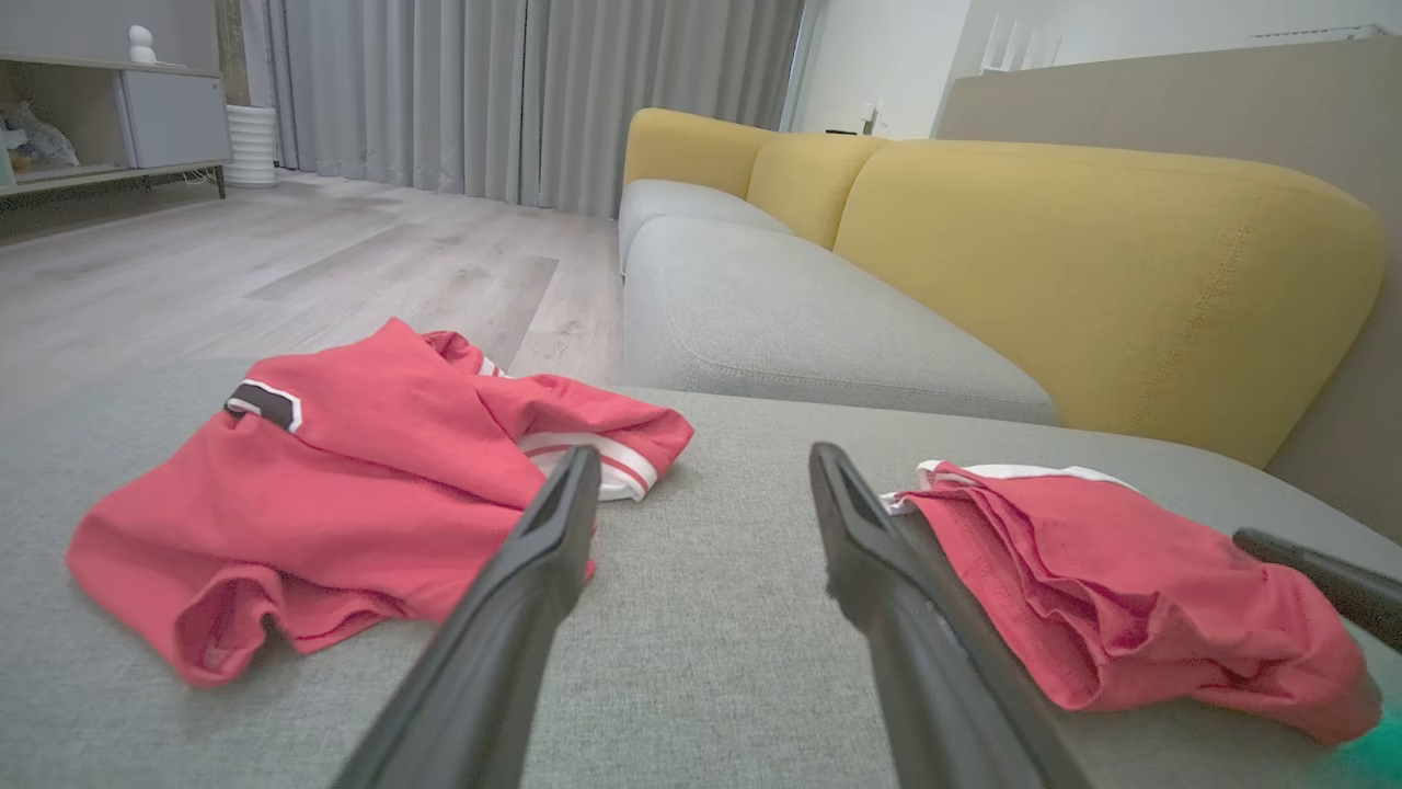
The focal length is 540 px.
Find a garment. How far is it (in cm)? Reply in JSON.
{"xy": [323, 516], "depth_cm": 19.2}
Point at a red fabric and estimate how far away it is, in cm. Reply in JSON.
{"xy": [1141, 615], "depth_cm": 19.4}
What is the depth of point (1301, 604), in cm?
21.4
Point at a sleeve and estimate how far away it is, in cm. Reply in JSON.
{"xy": [556, 414], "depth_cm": 25.8}
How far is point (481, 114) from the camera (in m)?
3.074
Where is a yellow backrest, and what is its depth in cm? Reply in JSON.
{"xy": [1165, 277], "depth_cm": 64.9}
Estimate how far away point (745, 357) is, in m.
0.635
